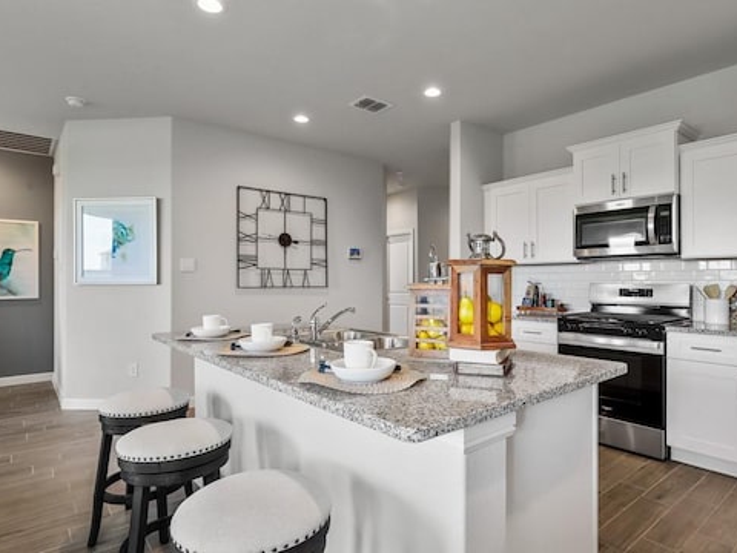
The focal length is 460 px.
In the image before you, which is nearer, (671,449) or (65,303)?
(671,449)

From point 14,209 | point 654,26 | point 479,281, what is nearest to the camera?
point 479,281

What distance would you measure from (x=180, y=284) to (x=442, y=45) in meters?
3.10

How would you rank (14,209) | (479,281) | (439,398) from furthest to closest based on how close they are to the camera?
(14,209) → (479,281) → (439,398)

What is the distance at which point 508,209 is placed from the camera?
165 inches

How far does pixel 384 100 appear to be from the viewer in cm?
385

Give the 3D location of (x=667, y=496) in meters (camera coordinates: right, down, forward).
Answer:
(1.66, 1.22, 2.42)

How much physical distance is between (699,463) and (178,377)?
13.8 ft

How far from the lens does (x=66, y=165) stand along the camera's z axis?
4.43 metres

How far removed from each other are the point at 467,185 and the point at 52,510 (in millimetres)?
3794

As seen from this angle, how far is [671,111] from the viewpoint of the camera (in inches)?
134

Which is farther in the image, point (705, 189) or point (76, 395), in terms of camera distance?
point (76, 395)

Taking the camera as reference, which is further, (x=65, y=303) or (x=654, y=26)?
(x=65, y=303)

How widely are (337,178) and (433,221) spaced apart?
2.83 m

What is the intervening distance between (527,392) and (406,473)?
1.37ft

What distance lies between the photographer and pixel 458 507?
3.57ft

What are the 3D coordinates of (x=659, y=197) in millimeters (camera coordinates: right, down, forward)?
(2086, -567, 3131)

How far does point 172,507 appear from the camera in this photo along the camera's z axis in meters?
2.48

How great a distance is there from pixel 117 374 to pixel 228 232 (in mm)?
1645

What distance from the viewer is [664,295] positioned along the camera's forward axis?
130 inches

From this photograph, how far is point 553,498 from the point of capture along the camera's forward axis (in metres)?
1.41

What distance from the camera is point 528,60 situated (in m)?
3.07

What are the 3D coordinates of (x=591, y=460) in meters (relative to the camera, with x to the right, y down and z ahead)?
(0.79, 0.65, 1.56)
